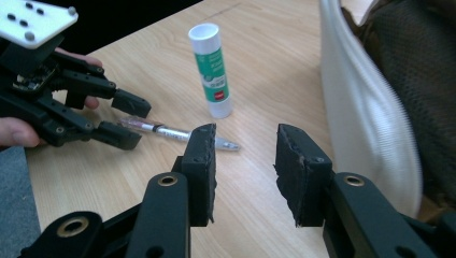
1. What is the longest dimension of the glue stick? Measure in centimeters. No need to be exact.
10 cm
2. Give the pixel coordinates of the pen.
(177, 132)
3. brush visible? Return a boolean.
false
